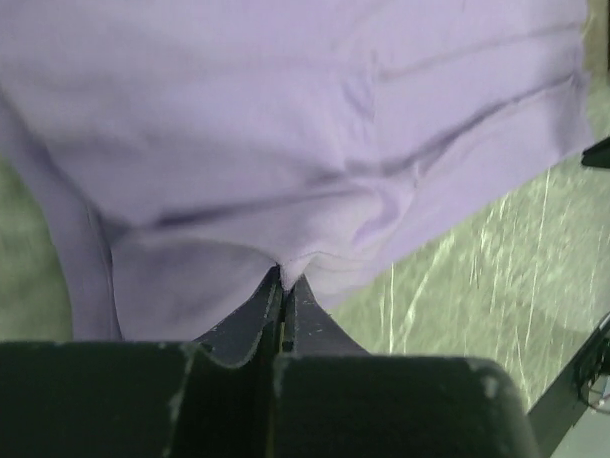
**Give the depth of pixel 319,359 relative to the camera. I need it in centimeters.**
3.3 centimeters

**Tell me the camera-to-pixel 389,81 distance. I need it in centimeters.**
31.6 centimeters

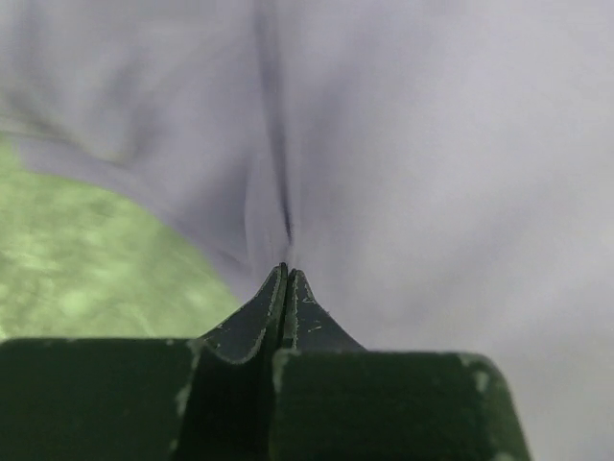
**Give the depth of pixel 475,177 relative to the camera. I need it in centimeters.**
17.0 centimeters

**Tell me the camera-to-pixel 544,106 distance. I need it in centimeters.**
16.3 centimeters

